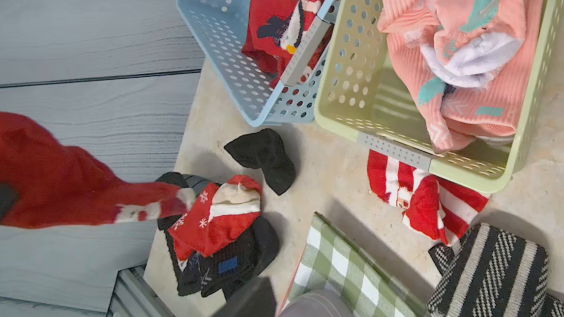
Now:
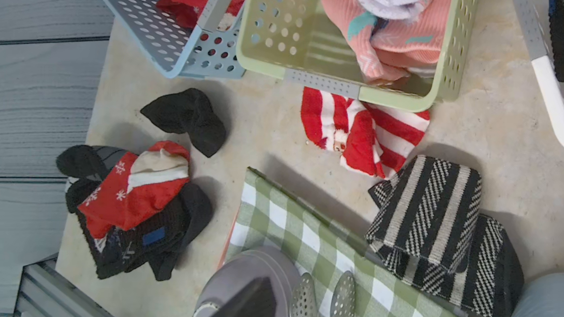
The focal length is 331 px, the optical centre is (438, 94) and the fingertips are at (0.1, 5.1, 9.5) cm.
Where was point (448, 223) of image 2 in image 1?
[514, 306]
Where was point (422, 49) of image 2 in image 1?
[493, 123]
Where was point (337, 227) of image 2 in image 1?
[397, 285]
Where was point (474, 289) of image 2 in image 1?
out of view
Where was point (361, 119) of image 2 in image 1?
[427, 184]
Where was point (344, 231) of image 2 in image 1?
[404, 290]
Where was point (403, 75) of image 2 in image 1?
[470, 141]
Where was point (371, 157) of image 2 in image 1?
[434, 223]
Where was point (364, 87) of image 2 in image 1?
[434, 159]
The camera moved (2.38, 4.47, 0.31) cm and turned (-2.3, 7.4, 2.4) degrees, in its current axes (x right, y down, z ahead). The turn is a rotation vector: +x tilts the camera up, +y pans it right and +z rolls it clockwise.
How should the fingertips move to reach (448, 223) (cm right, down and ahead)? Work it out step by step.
Same point in image 1: (514, 306)
Lens distortion: small, but non-square pixels can throw off triangulation
Depth ~ 27.0 cm
Right of the camera ~ 0.8 cm
Down from the camera ~ 9.8 cm
Offset = (right, down, depth) - fingertips = (0.8, 9.8, 27.0) - (0.1, 5.1, 9.5) = (0.7, 4.7, 17.5) cm
Between the fingers? no
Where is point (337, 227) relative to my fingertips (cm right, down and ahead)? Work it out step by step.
Same point in image 1: (397, 285)
Lens distortion: small, but non-square pixels can throw off triangulation
Depth ~ 33.1 cm
Right of the camera ~ -10.1 cm
Down from the camera ~ 12.3 cm
Offset = (right, down, depth) - fingertips = (-10.1, 12.3, 33.1) - (0.1, 5.1, 9.5) = (-10.2, 7.2, 23.6) cm
Between the fingers? no
